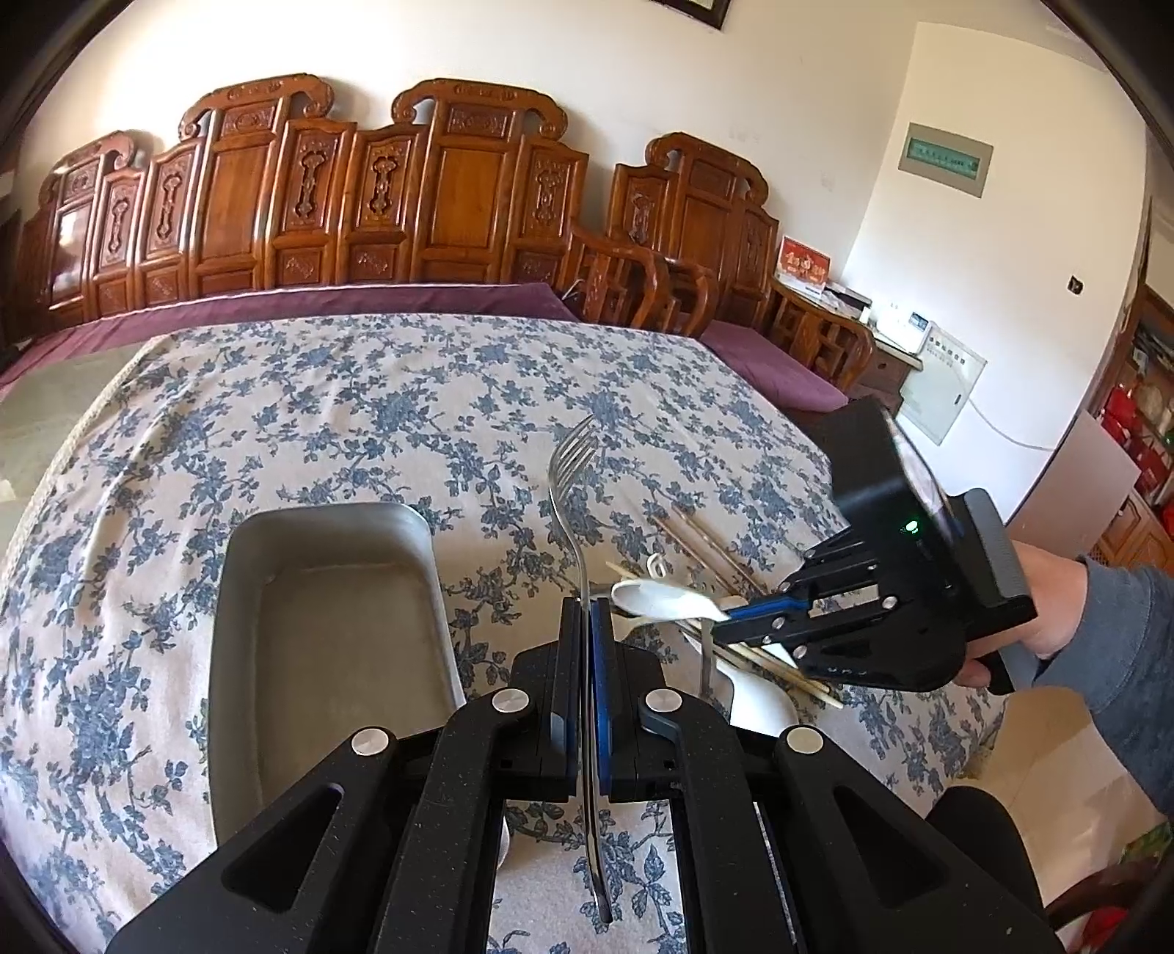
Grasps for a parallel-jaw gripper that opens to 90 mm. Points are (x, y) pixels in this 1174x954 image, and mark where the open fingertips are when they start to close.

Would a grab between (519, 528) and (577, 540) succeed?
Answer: No

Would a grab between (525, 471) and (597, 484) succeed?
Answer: Yes

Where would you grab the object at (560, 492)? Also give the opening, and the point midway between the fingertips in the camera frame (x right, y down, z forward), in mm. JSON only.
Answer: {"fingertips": [[529, 488], [581, 500]], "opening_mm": 43, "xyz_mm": [-25, -4, 365]}

